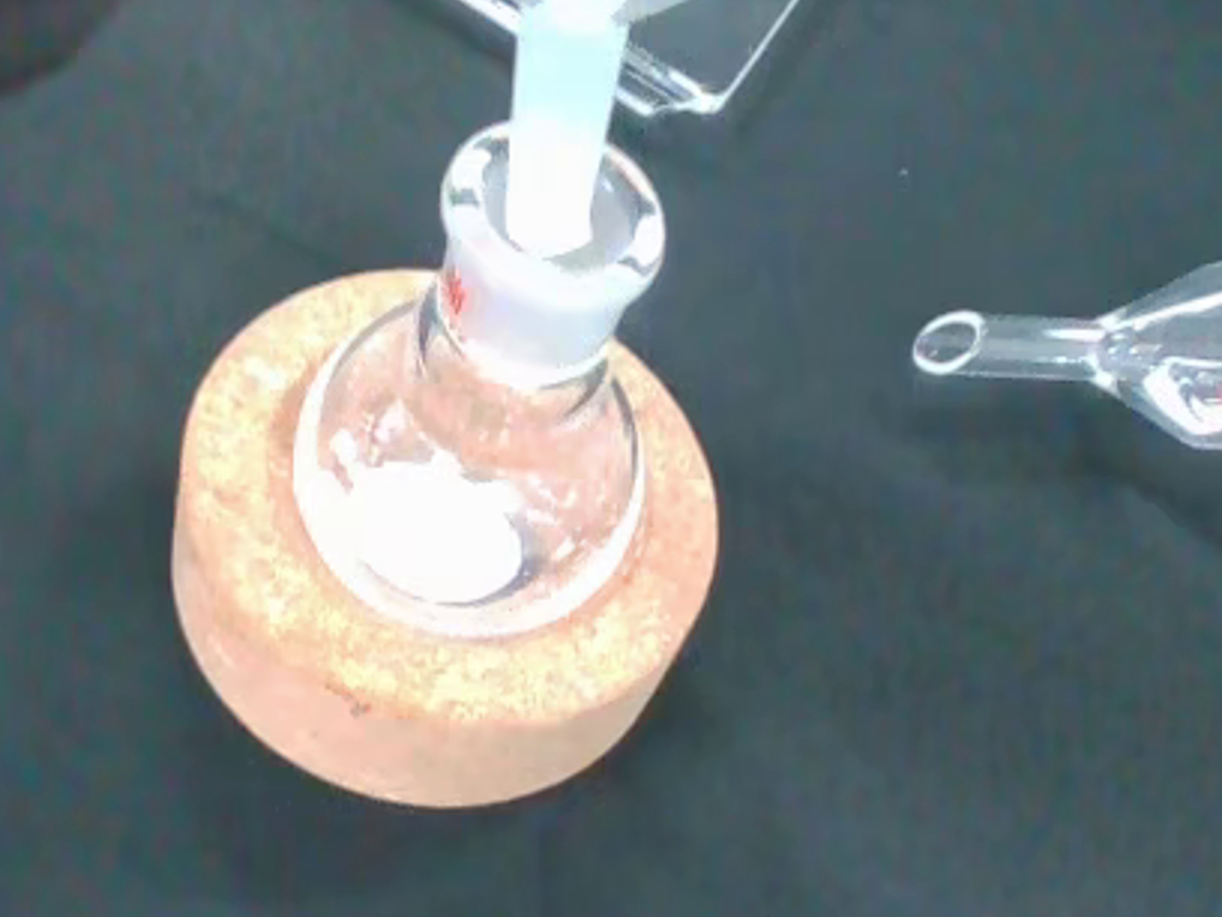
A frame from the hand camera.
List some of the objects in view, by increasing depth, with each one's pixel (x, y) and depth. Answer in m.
cork ring stand: [360, 699], 0.247 m
glass round-bottom flask: [468, 462], 0.249 m

